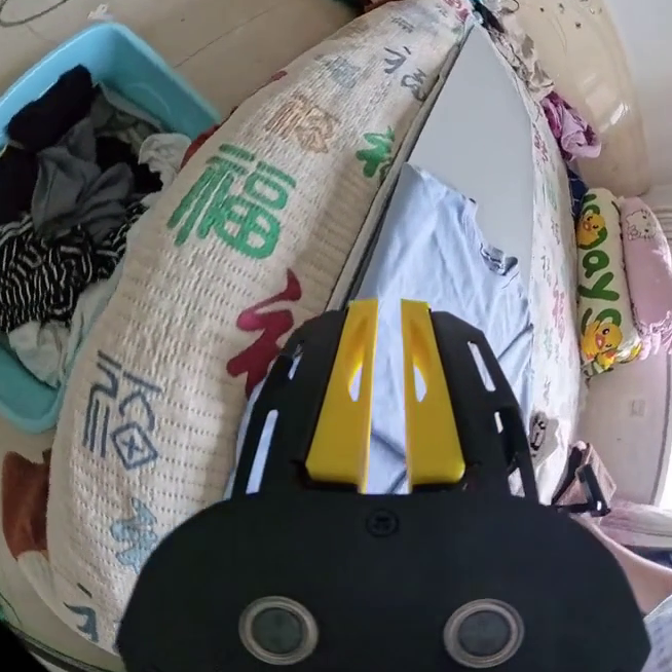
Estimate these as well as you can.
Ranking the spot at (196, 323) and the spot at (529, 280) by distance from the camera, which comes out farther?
The spot at (529, 280).
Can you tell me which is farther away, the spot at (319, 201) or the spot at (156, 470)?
The spot at (319, 201).
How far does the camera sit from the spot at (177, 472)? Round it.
Around 20 cm.
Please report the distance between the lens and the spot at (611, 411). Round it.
Around 118 cm.
